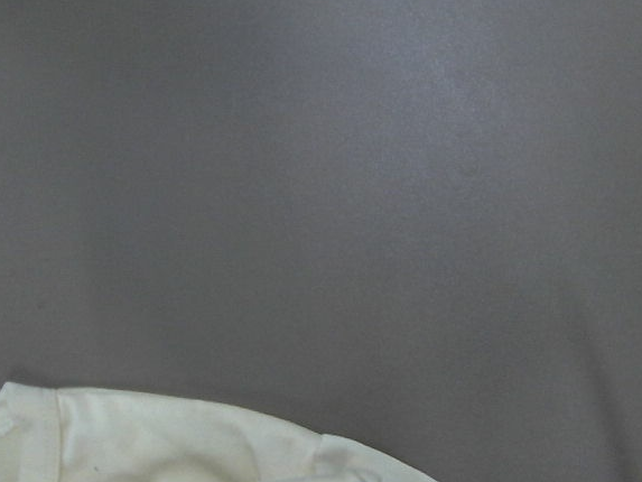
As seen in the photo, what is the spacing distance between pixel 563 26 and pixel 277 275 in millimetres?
170

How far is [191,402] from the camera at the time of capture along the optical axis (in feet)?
0.71

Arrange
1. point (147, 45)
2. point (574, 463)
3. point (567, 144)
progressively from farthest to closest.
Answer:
point (147, 45) → point (567, 144) → point (574, 463)

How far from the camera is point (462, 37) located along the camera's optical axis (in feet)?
0.77

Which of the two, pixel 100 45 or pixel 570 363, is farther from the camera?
pixel 100 45

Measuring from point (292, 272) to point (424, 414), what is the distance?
0.260ft

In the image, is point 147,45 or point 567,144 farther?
point 147,45

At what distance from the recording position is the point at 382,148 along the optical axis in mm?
230

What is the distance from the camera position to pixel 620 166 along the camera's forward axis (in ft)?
0.71

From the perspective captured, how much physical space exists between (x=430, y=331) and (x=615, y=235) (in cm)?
8.6

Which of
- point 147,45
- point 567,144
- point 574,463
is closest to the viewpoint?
point 574,463

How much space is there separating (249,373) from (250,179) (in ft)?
0.28

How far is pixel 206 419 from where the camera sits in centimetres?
21.3

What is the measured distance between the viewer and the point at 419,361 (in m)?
0.21

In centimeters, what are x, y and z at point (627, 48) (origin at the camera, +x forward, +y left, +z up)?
(22.5, -13.6, 8.5)

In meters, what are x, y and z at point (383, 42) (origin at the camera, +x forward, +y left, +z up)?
(0.240, -0.029, 0.092)

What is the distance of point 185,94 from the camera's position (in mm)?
247

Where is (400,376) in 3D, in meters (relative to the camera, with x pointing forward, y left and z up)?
(0.212, -0.033, -0.055)

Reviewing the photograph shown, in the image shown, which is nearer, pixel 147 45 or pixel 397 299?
pixel 397 299

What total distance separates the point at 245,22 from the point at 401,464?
0.685 ft

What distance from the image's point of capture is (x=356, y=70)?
0.783ft

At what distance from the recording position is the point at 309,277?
0.22m

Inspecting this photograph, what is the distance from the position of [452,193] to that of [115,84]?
0.17 m
